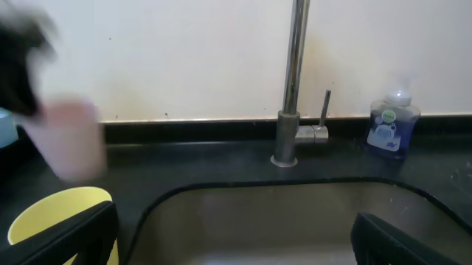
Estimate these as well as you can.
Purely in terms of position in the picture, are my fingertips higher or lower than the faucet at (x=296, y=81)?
Lower
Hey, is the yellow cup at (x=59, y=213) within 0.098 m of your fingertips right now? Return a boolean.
False
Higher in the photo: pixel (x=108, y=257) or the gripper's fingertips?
The gripper's fingertips
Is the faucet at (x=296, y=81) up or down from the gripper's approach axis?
Down
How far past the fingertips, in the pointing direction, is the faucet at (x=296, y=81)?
31.5 cm
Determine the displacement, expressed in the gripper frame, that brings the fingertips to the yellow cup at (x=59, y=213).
18.1 cm left / 11.0 cm down / 10.3 cm forward
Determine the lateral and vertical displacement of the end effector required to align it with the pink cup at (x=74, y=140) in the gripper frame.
21.4 cm left / 7.8 cm down
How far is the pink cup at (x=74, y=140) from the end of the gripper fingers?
30.2 cm
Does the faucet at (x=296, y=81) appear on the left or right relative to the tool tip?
Right
